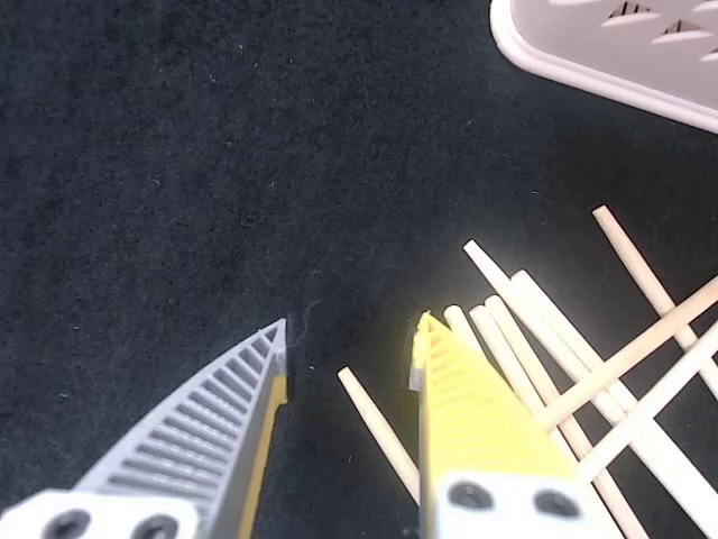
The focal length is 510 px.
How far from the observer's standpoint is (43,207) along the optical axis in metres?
0.152

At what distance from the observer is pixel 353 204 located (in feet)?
0.521

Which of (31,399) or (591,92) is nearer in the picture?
(31,399)

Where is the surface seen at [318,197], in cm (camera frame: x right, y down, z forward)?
(-0.9, -2.0, 15.8)

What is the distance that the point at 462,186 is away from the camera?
0.162 meters

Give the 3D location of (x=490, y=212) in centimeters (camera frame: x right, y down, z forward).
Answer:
(4.6, -1.6, 16.2)

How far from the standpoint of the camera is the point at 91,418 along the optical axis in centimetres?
14.5

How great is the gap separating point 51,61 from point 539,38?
0.495 feet

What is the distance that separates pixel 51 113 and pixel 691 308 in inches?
8.11

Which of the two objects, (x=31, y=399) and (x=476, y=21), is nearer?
(x=31, y=399)

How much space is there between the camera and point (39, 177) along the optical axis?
0.501 feet

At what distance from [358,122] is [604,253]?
0.088m

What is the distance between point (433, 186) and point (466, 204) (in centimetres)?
1.2

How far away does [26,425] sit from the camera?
143 millimetres

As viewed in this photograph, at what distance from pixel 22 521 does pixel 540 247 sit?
0.146m

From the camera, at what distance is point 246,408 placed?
0.096 meters

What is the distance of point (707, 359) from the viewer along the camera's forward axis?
157 mm

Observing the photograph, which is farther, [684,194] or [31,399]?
[684,194]

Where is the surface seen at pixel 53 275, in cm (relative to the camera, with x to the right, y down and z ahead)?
(-8.5, 0.4, 14.9)

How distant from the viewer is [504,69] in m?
0.168

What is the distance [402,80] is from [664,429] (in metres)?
0.136
